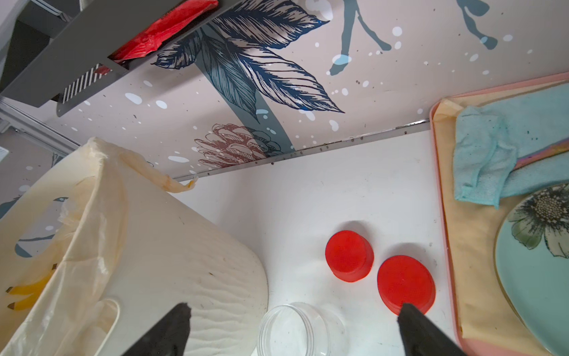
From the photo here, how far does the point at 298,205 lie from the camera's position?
45.9 centimetres

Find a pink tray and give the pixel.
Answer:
(480,353)

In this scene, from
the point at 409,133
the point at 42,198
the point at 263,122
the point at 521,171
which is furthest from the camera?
the point at 263,122

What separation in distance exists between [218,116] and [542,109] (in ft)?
1.846

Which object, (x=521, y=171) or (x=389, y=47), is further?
(x=389, y=47)

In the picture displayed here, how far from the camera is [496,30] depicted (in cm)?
30.8

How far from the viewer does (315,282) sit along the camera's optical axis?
36.7 centimetres

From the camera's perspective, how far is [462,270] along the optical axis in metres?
0.271

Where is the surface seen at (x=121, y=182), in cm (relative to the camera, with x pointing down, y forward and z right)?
(0.5, 21.7, -15.1)

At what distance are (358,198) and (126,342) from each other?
0.354m

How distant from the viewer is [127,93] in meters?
0.526

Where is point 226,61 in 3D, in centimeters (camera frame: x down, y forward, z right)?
(-19.8, 42.4, -10.4)

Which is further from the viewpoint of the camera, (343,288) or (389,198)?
(389,198)

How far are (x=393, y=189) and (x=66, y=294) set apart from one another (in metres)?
0.406

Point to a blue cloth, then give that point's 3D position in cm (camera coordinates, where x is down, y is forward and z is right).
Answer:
[482, 153], at (-3.3, 32.1, 28.8)

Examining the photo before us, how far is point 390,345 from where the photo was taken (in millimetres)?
282

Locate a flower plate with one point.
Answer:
(564, 265)

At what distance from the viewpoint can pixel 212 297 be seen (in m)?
0.277

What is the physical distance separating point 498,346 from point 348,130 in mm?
385

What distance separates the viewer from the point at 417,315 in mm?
78
